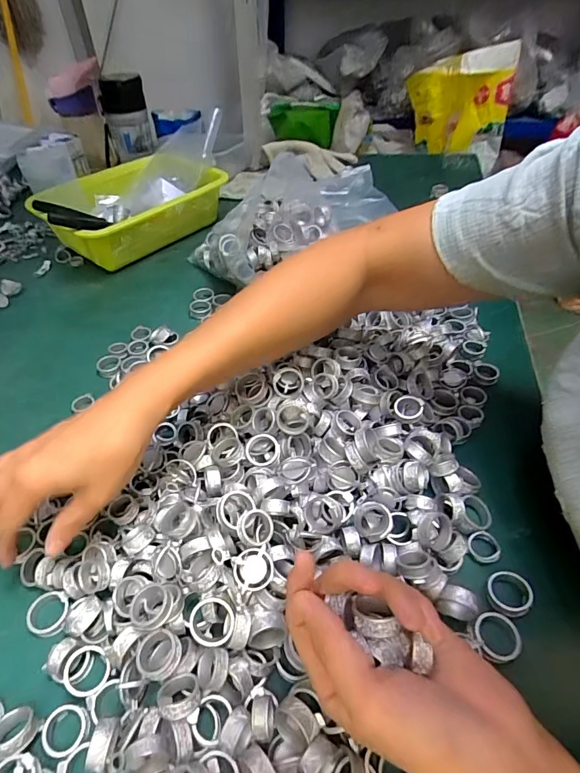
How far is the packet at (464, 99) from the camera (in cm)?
140.3
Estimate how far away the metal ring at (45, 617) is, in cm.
29.4
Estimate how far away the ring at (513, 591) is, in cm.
28.8
